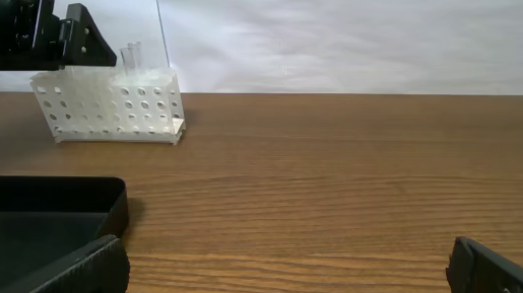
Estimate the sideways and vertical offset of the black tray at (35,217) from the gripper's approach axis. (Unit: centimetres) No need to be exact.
Left by 27 centimeters, then down by 15 centimeters
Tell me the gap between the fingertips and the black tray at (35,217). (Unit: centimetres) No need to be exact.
About 36 centimeters
